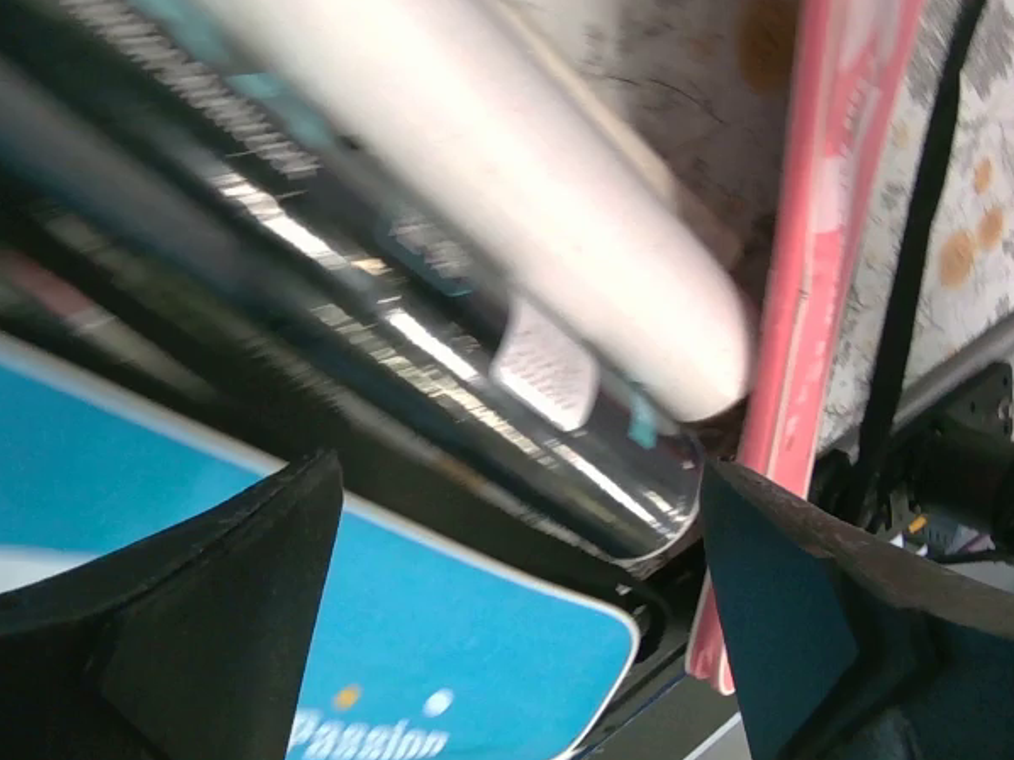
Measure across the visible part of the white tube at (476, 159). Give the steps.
Actual size ≈ 5.5 cm
Edge pixels: (436, 205), (549, 77)
Size in pixels = √((549 - 436)² + (205 - 77)²) = 171 px
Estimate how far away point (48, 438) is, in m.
0.20
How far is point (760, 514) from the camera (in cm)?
11.0
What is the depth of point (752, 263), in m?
0.38
